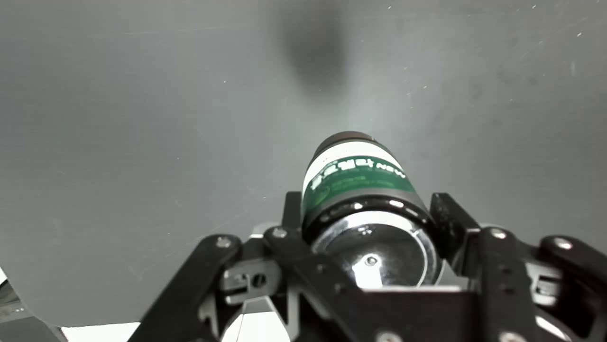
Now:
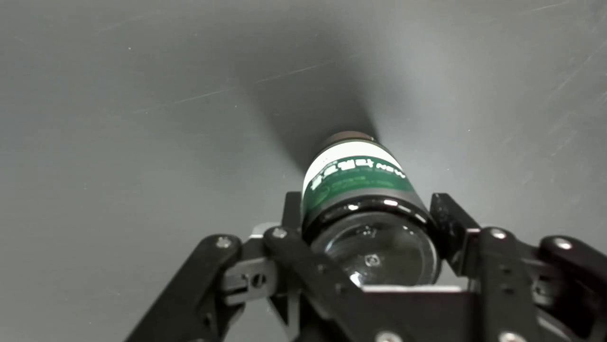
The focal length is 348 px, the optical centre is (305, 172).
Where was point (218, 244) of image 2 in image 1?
on the gripper
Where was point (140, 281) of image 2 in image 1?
[79, 166]
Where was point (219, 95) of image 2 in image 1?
[151, 34]
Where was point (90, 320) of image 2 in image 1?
[36, 193]
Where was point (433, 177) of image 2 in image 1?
[295, 119]
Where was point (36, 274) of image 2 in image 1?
out of view
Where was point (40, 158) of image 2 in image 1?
[11, 57]
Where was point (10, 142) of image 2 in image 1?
out of view
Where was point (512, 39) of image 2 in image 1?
[348, 32]
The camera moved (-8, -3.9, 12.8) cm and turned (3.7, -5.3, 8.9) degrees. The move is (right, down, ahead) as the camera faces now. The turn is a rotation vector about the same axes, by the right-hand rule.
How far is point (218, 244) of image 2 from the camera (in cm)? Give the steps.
Same point in image 1: it moves with the camera, so can't triangulate
Estimated depth ≈ 11.1 cm
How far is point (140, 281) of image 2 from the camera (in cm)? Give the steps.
Same point in image 1: (79, 166)
Lens distortion: small
Without the rotation = (79, 166) rotated by (-3.7, 5.3, -8.9) degrees = (125, 219)
Parallax in y = 219 - 281 = -62 px
Pixels from centre = 219 - 172 = 47 px
Depth = (focal length × move down - pixels from centre × move ahead) / parallax = (348 × (-3.9) - 47 × 12.8) / (-62) = (-1357.2 - 601.6) / (-62) = -1958.8 / (-62) = 31.6 cm
